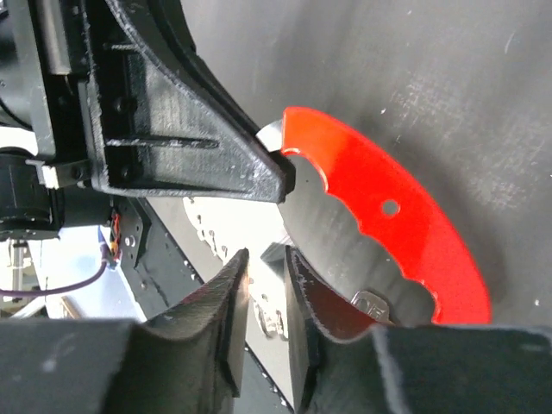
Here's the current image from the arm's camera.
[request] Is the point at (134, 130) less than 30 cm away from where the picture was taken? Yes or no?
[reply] Yes.
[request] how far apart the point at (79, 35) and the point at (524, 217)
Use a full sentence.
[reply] The actual distance between the point at (79, 35) and the point at (524, 217) is close to 18.3 cm.
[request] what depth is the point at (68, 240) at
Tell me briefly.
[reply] The point at (68, 240) is at a depth of 64.8 cm.
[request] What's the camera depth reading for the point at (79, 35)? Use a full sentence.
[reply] The distance between the lens and the point at (79, 35) is 12.8 cm.
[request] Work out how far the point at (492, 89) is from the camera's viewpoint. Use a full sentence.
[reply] The distance from the camera to the point at (492, 89) is 13.0 cm.
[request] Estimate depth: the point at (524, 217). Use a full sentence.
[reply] The picture puts the point at (524, 217) at a depth of 12.5 cm.
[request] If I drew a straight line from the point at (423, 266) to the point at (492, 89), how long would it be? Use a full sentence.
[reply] The point at (423, 266) and the point at (492, 89) are 7.4 cm apart.
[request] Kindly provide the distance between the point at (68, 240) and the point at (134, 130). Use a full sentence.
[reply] The Euclidean distance from the point at (68, 240) to the point at (134, 130) measures 60.7 cm.
